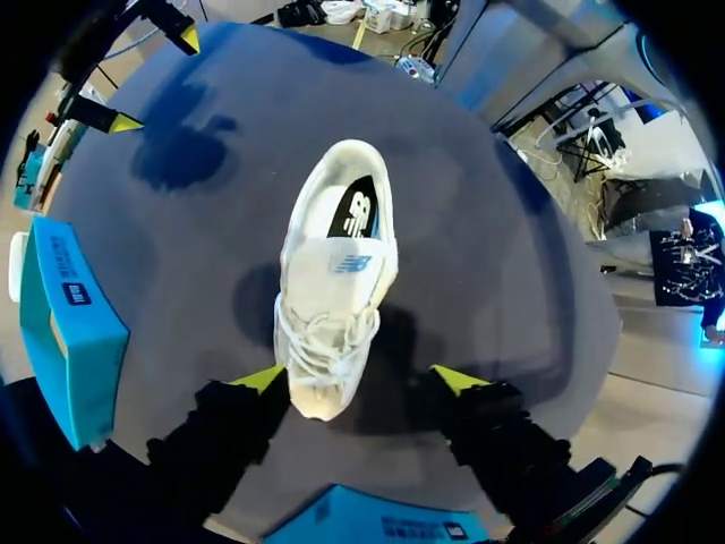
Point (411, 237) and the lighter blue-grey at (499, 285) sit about 6.1 in from each other.
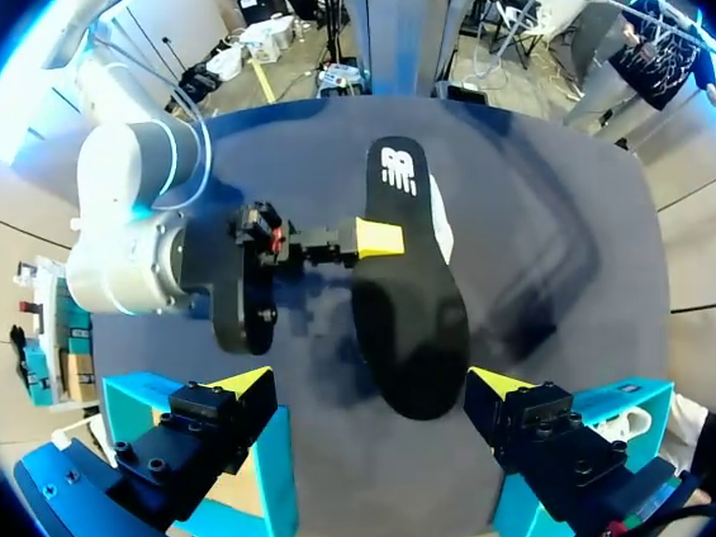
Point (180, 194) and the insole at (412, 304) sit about 23.5 in from each other.
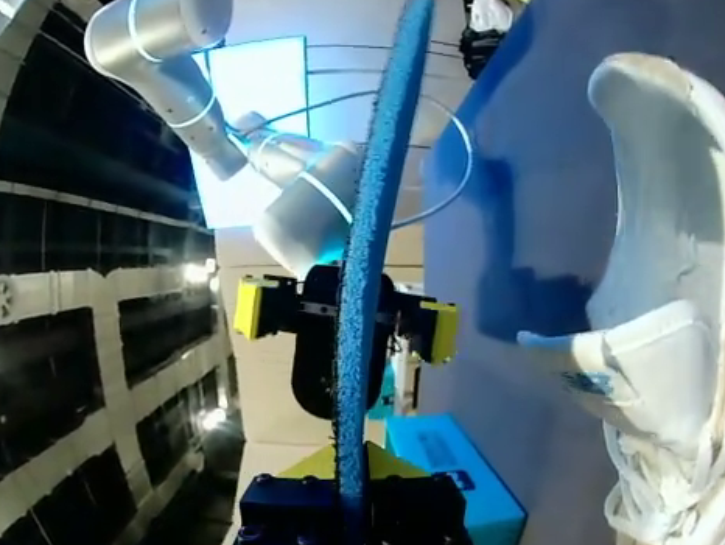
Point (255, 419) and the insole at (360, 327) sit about 113.6 in from each other.
